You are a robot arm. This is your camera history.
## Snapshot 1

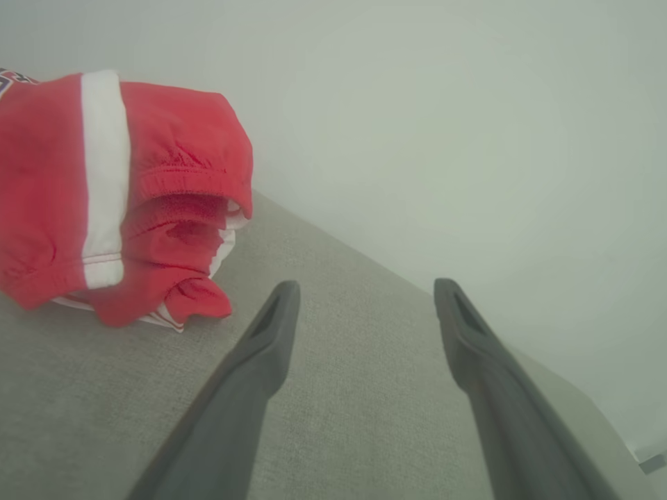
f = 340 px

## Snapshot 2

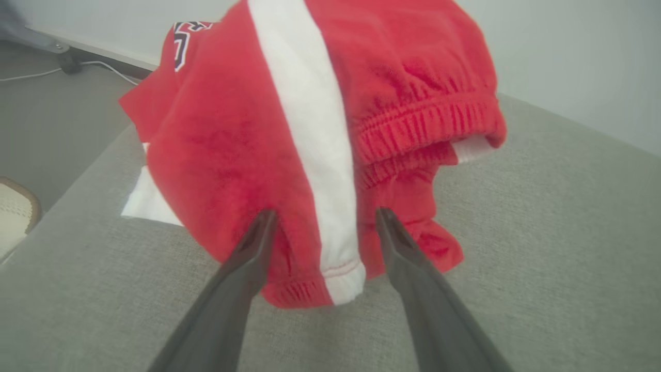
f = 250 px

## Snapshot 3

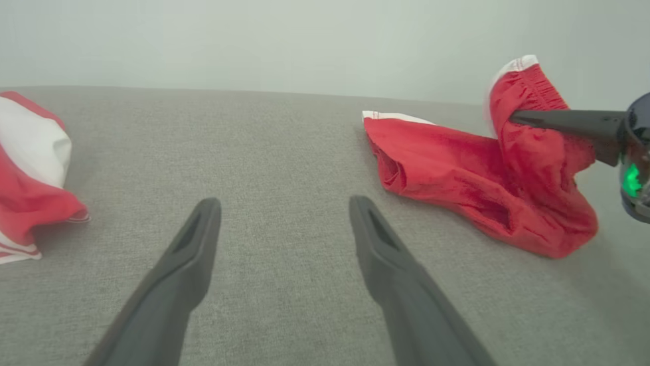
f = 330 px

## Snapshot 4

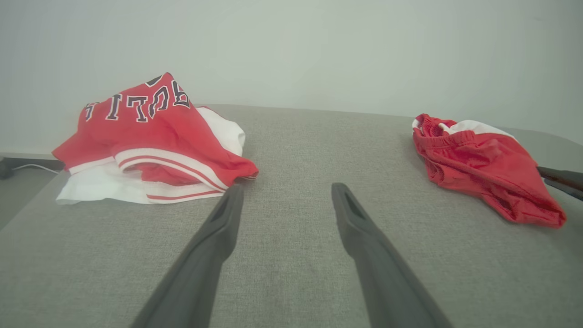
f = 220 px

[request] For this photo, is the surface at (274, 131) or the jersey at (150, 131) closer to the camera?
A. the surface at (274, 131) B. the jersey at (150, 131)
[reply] B.
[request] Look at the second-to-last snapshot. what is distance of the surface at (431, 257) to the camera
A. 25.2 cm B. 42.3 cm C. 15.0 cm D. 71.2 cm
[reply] A.
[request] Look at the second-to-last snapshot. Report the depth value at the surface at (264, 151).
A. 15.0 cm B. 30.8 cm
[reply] B.
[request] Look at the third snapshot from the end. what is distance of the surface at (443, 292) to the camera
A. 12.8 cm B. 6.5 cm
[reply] B.
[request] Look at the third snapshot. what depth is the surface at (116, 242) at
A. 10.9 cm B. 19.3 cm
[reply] B.
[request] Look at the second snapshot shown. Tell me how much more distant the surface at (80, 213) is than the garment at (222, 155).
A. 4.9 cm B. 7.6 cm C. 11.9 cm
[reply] B.
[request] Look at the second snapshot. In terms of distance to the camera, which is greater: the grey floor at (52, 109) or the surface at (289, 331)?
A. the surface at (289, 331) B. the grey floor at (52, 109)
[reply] B.
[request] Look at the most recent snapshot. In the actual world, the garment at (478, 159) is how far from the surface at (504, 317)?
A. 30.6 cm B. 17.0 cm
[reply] B.
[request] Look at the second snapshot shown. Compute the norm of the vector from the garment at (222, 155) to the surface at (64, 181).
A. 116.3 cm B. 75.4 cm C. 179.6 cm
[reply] B.
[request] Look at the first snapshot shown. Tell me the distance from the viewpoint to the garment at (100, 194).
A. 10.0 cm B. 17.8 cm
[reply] B.
